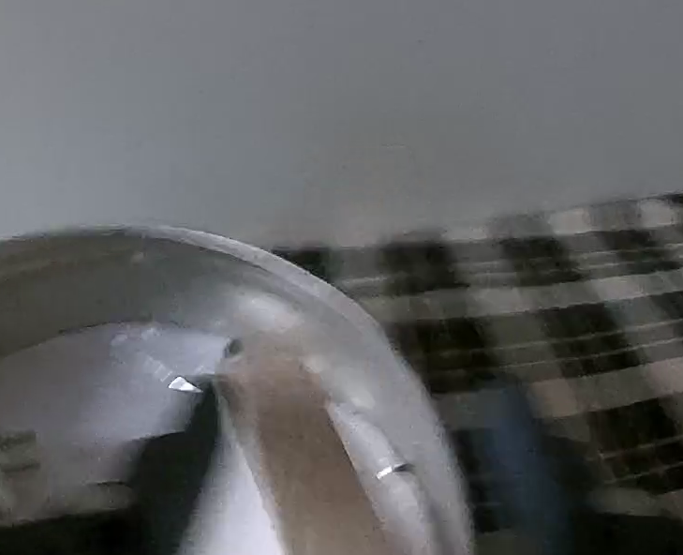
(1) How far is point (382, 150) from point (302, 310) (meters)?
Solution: Roughly 0.142 m in a straight line.
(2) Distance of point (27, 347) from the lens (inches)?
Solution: The camera is 9.8 in from point (27, 347).
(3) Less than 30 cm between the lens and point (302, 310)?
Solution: yep
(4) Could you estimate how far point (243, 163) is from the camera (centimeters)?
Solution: The depth is 31.0 cm.
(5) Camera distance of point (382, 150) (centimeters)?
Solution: Point (382, 150) sits about 31.5 cm away.
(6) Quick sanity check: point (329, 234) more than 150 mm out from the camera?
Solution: yep
